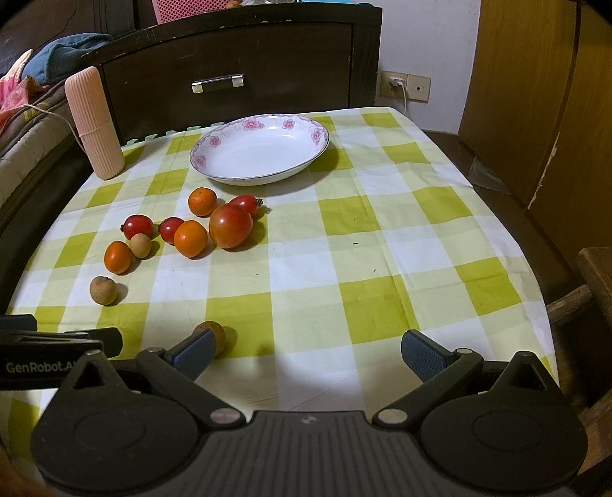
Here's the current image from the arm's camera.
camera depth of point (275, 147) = 14.8 in
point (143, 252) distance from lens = 9.9 in
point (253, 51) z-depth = 14.4 in
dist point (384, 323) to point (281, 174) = 7.3 in
